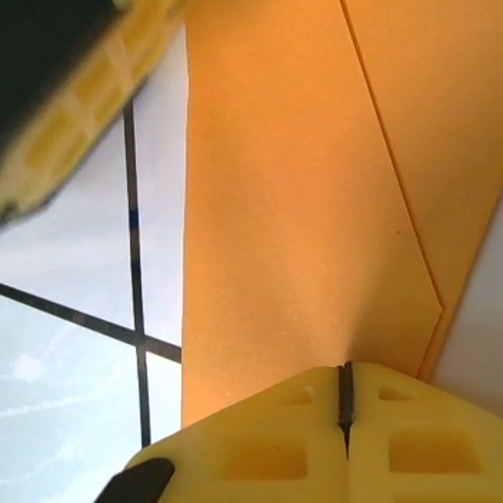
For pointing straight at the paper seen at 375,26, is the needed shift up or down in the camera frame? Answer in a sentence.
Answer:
Shift up, then it points at the paper seen at 375,26.
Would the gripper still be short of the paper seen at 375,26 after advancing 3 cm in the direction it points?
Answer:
No
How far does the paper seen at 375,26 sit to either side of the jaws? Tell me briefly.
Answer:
Should be 0.4 cm to the right.
